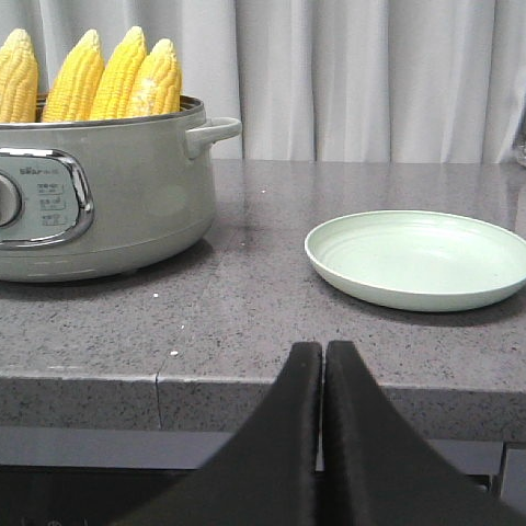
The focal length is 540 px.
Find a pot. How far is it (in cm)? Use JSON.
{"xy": [92, 197], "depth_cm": 41.2}
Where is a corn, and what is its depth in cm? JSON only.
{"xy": [70, 98], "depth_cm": 54.2}
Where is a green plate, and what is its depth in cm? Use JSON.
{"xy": [409, 260], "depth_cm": 50.2}
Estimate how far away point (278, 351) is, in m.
0.368
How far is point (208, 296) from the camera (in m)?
0.444
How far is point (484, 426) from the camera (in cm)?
34.4
